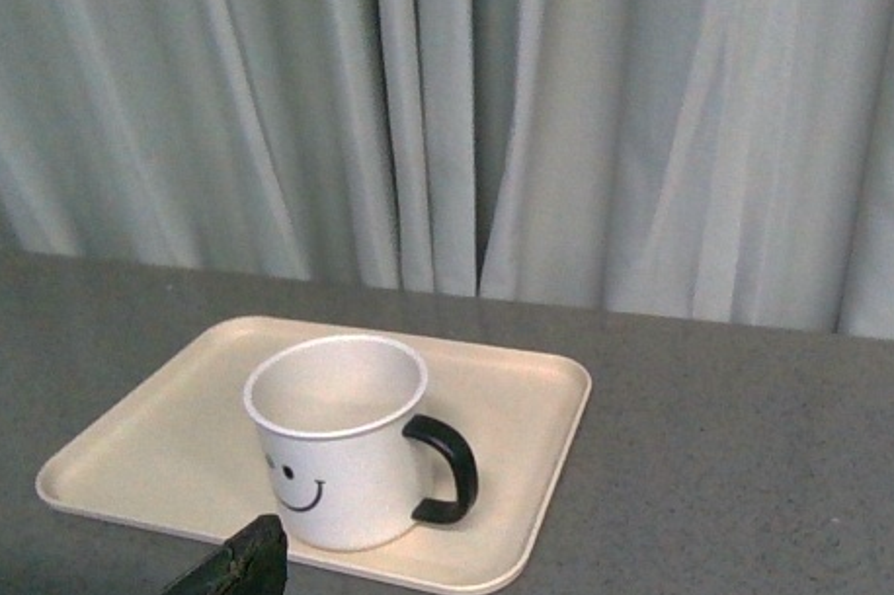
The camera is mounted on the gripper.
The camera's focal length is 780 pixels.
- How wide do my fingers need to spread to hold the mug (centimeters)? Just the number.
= 8.7
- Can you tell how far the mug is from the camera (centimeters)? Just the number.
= 46.8
